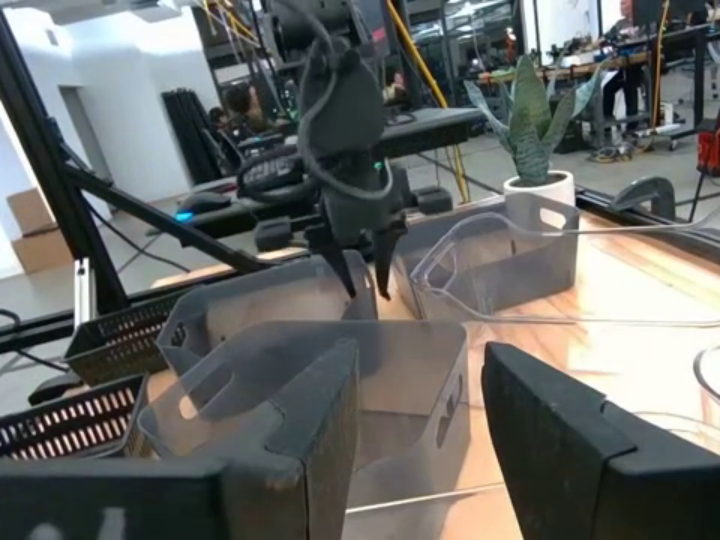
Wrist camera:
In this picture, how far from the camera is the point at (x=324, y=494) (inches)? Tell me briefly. Maybe 2.7 in.
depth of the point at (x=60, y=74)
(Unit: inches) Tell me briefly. Roughly 170.5 in from the viewpoint.
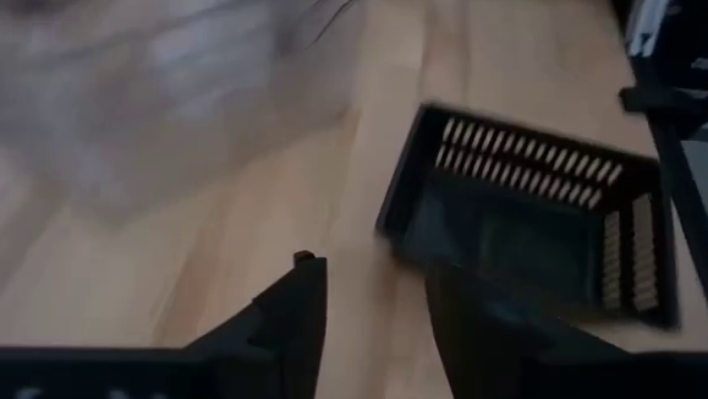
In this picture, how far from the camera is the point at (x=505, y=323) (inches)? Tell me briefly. Maybe 2.7 in.
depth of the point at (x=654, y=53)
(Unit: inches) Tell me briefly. Roughly 17.9 in from the viewpoint.
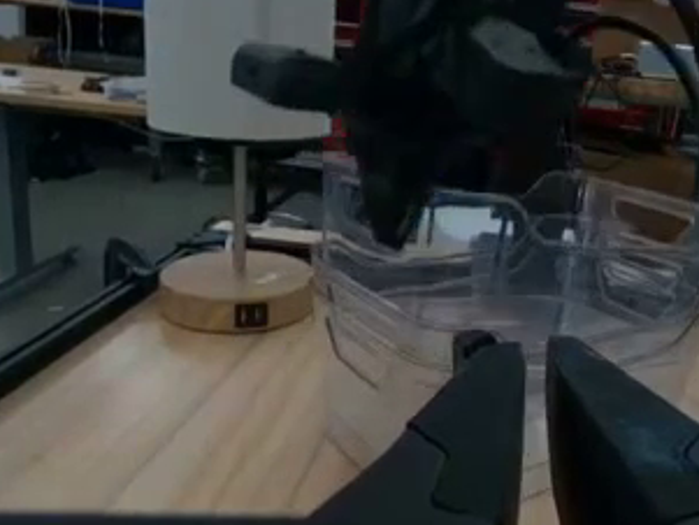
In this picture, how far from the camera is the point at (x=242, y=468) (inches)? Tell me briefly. Maybe 19.1 in.
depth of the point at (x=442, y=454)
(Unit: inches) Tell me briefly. Roughly 2.7 in from the viewpoint.
